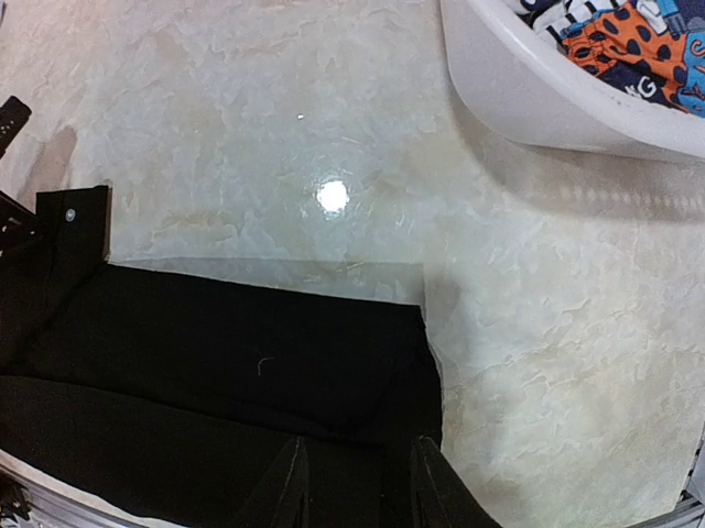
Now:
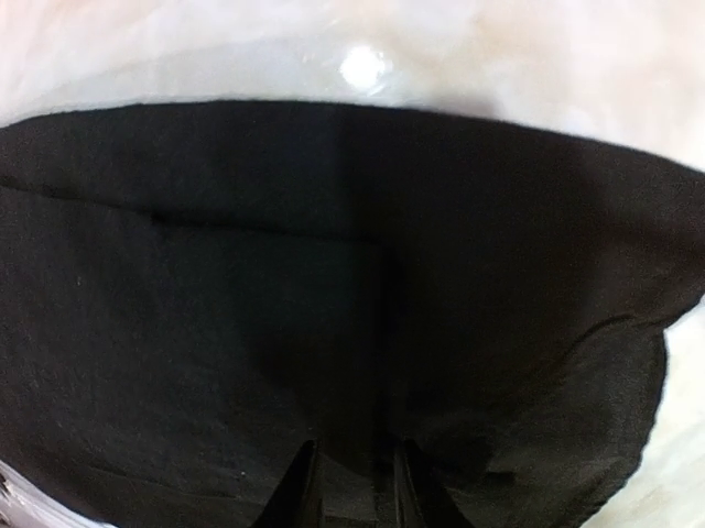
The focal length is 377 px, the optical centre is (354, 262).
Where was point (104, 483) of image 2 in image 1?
[158, 468]
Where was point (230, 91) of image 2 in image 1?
[260, 277]
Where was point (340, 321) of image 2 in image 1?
[298, 362]
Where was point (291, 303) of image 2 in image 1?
[280, 355]
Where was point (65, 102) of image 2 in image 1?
[181, 265]
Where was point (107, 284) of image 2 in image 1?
[200, 347]
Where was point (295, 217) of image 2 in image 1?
[283, 325]
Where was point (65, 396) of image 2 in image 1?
[153, 407]
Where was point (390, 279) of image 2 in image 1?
[314, 347]
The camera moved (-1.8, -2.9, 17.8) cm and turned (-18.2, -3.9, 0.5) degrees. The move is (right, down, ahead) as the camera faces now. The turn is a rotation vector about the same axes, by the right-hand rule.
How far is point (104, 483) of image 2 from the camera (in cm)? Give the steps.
In image 1: (158, 468)
Lens distortion: too large to triangulate
Depth ≈ 14.8 cm
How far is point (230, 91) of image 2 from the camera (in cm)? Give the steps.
In image 1: (260, 277)
Lens distortion: too large to triangulate
Depth ≈ 9.1 cm
